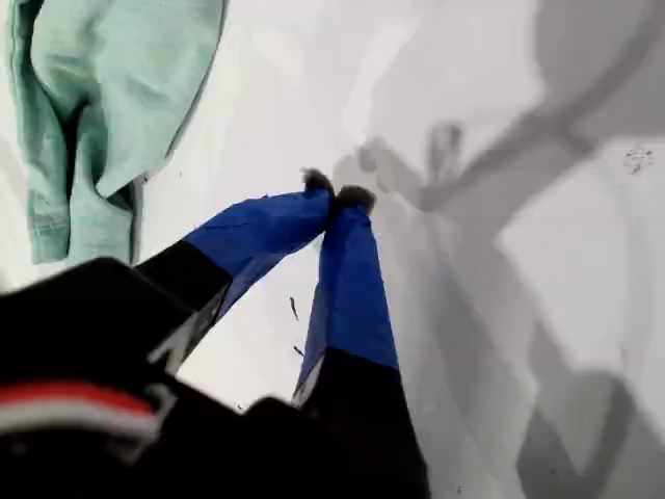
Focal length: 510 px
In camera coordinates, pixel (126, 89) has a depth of 23.0 cm.
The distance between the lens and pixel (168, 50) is 21.1 cm.
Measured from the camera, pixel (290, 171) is 19.2 cm away.
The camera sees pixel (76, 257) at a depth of 28.8 cm.
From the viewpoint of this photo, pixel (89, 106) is 26.3 cm away.
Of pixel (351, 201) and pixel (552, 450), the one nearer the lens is pixel (552, 450).
